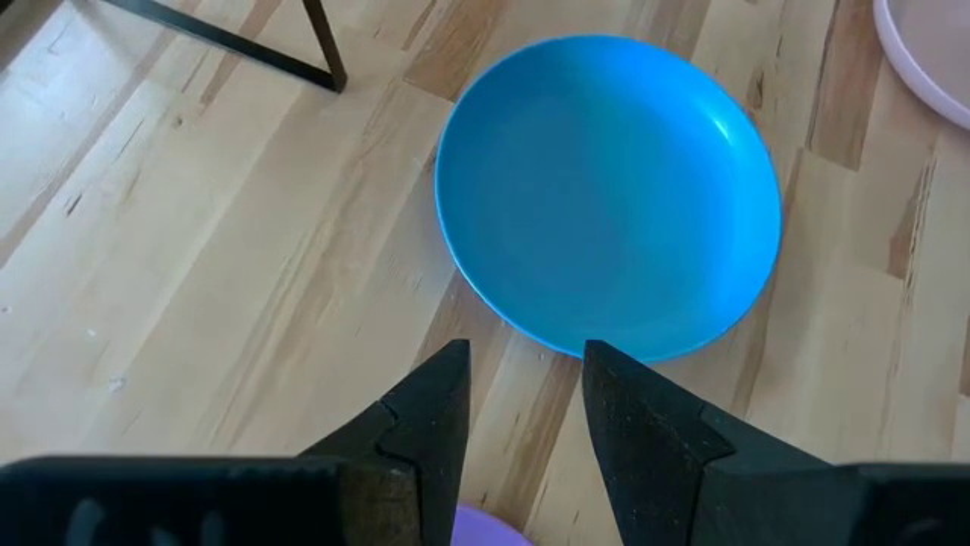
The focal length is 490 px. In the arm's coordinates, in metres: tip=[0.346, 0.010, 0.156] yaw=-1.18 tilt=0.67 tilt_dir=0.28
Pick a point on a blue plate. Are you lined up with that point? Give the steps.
Blue plate: at (608, 196)
Where the gripper would land, going straight down: (481, 406)
Gap right in the image ≈ 0.077 m
Gap up in the image ≈ 0.124 m
Image right, in the arm's axes = (cos(yaw), sin(yaw)) = (cos(-1.18), sin(-1.18)) = (0.381, -0.925)
Image up, in the arm's axes = (-sin(yaw), cos(yaw)) = (0.925, 0.381)
Move = gap right × image right + gap up × image up = 0.077 × (0.381, -0.925) + 0.124 × (0.925, 0.381) = (0.144, -0.024) m
Goal = tip + move = (0.346, 0.010) + (0.144, -0.024) = (0.490, -0.014) m
Length of the move = √(0.144² + (-0.024)²) = 0.146 m
Lined up (within 0.02 m)? 0.146 ≥ 0.02, so no
